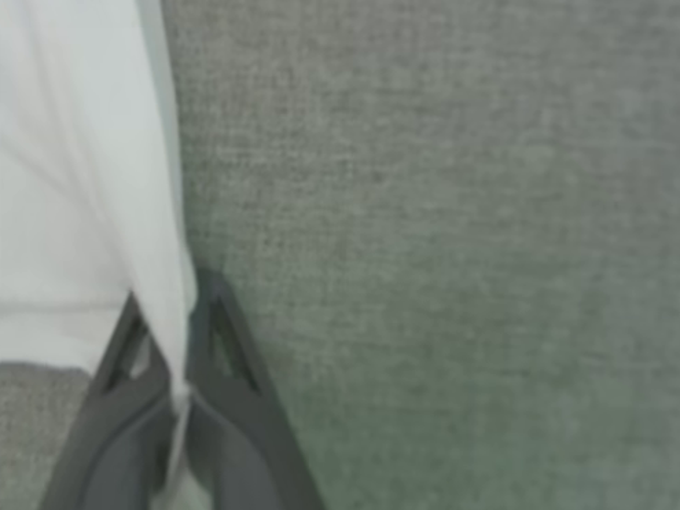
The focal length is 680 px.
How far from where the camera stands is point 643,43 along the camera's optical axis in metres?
0.114

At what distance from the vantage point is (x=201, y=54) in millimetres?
105

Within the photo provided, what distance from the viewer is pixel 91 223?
0.104 m

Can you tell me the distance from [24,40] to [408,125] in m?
0.063

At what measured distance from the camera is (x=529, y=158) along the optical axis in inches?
4.49

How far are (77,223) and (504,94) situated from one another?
70 mm

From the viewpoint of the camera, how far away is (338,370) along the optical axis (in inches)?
4.41

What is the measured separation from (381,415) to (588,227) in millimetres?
43

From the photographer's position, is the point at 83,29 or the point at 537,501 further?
the point at 537,501

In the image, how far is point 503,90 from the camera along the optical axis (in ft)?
0.369

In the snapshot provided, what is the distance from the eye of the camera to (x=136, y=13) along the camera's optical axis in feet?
0.326

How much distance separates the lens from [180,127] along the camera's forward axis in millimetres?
105

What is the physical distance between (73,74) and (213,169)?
0.026m

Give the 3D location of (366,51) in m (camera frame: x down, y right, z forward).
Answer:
(-0.032, 0.004, 0.109)

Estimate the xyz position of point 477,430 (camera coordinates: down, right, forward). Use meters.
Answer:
(0.028, 0.021, 0.116)

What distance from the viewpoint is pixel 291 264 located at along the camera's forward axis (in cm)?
11.0

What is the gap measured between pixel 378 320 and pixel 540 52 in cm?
4.8

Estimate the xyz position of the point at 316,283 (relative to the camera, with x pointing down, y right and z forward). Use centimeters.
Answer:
(0.5, -0.4, 11.1)

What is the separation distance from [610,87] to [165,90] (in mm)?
68
